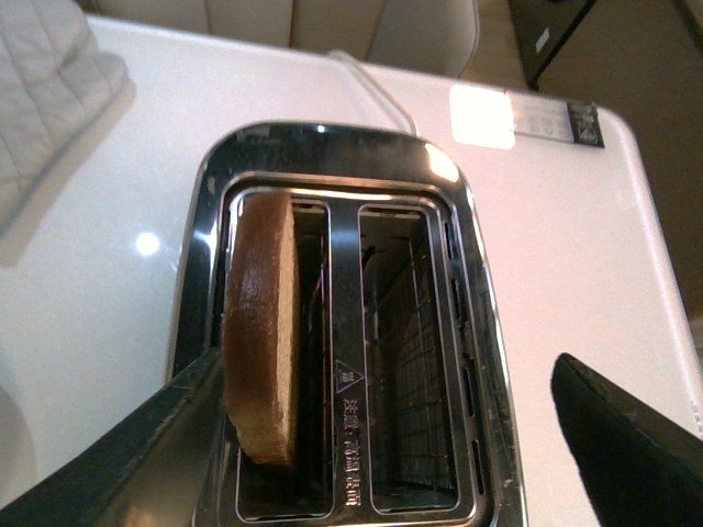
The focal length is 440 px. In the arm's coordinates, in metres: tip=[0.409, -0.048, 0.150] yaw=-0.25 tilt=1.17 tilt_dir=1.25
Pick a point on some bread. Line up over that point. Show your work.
Bread: at (264, 318)
Going straight down, the gripper lands at: (322, 473)
Error right in the image ~ -0.030 m
Error up in the image ~ 0.035 m
Image right, in the arm's axes = (cos(yaw), sin(yaw)) = (cos(-0.25), sin(-0.25)) = (0.969, -0.247)
Image up, in the arm's axes = (-sin(yaw), cos(yaw)) = (0.247, 0.969)
Move = error right * image right + error up * image up = -0.030 * (0.969, -0.247) + 0.035 * (0.247, 0.969) = (-0.020, 0.041) m
Target = tip + move = (0.409, -0.048) + (-0.020, 0.041) = (0.389, -0.007) m
Distance to move = sqrt((-0.020)**2 + 0.041**2) = 0.046 m
Lined up already (within 0.02 m)? 0.046 >= 0.02, so no
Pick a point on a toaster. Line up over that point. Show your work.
Toaster: at (483, 362)
Going straight down, the gripper lands at: (322, 473)
Error right in the image ~ 0.079 m
Error up in the image ~ 0.054 m
Image right, in the arm's axes = (cos(yaw), sin(yaw)) = (cos(-0.25), sin(-0.25)) = (0.969, -0.247)
Image up, in the arm's axes = (-sin(yaw), cos(yaw)) = (0.247, 0.969)
Move = error right * image right + error up * image up = 0.079 * (0.969, -0.247) + 0.054 * (0.247, 0.969) = (0.090, 0.033) m
Target = tip + move = (0.409, -0.048) + (0.090, 0.033) = (0.499, -0.015) m
Distance to move = sqrt(0.090**2 + 0.033**2) = 0.096 m
Lined up already (within 0.02 m)? 0.096 >= 0.02, so no
